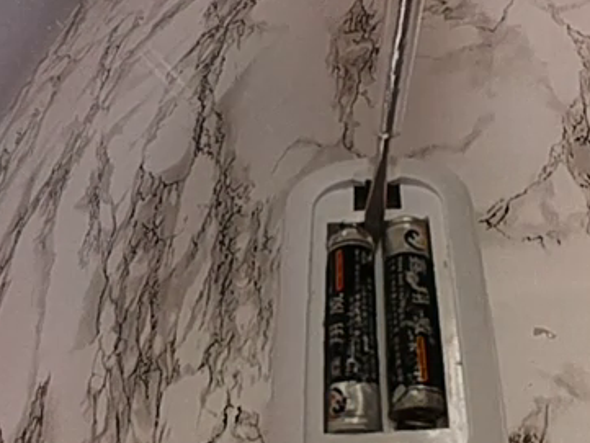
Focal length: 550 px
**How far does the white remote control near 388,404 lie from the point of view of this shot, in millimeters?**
90 mm

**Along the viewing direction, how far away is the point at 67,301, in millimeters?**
327 mm

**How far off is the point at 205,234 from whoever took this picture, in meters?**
0.289 m

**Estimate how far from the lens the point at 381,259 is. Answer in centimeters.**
10.9 cm

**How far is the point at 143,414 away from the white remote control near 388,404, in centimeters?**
18.9 cm

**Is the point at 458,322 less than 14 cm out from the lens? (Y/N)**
Y

